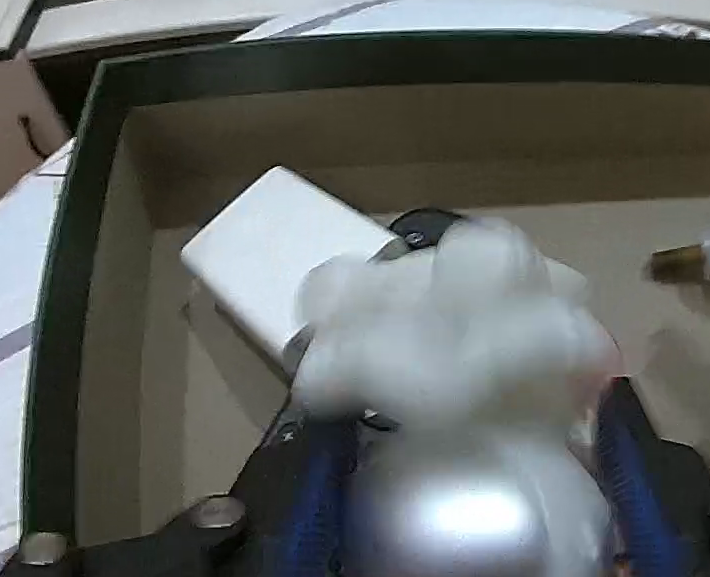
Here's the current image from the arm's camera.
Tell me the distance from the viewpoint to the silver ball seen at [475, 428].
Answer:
9.0 cm
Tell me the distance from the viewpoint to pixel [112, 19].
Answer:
68.3 cm
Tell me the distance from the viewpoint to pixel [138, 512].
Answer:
14.8 cm
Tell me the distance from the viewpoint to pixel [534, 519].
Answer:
7.6 cm
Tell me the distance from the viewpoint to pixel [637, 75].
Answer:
15.4 cm
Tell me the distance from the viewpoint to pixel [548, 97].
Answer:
16.2 cm
